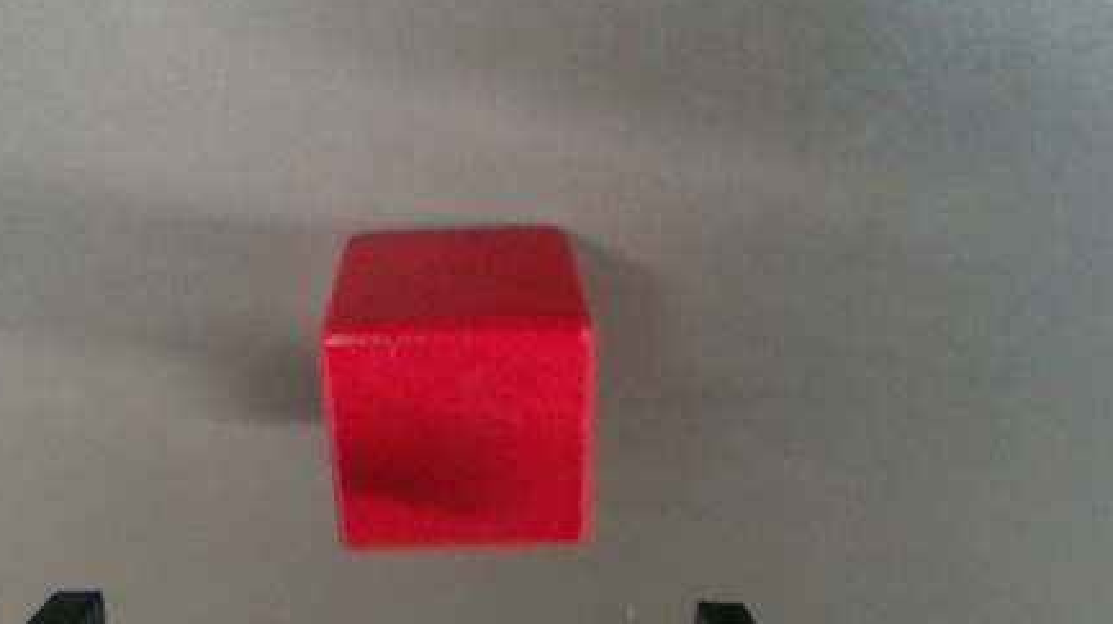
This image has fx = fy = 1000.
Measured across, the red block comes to 5 centimetres.
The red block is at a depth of 18 centimetres.
